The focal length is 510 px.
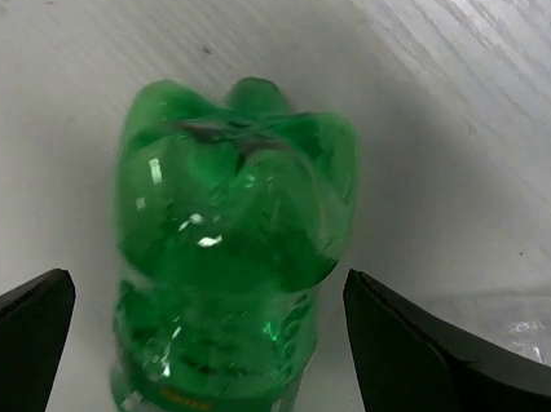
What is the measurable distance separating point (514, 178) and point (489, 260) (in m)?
0.028

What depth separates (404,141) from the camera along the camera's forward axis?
0.522 ft

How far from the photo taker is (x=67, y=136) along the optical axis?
172 mm

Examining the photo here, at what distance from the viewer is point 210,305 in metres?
0.118

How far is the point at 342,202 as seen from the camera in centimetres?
12.1

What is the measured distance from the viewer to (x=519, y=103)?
0.496ft

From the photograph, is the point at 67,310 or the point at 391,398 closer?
the point at 391,398

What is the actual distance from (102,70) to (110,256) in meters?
0.068

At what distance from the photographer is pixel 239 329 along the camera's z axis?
0.401 feet

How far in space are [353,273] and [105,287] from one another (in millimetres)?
98

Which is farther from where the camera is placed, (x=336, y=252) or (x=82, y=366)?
(x=82, y=366)

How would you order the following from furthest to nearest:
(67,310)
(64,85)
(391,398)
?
1. (64,85)
2. (67,310)
3. (391,398)

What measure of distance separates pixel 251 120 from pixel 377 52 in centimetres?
5.3

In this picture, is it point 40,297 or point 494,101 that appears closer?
point 40,297

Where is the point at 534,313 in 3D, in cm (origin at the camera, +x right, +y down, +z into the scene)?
(8.4, 3.5, 17.2)

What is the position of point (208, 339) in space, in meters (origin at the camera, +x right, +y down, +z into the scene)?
(-0.016, 0.033, 0.122)

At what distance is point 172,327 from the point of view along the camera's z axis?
12.2 centimetres

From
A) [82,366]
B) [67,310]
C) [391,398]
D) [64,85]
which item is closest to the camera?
[391,398]

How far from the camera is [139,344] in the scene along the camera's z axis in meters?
0.128

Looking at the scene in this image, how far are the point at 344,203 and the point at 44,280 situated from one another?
8.0cm

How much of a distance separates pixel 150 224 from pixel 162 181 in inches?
0.40

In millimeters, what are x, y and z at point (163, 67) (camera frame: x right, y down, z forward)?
(-36, -44, 160)

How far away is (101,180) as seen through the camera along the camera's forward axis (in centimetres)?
17.6
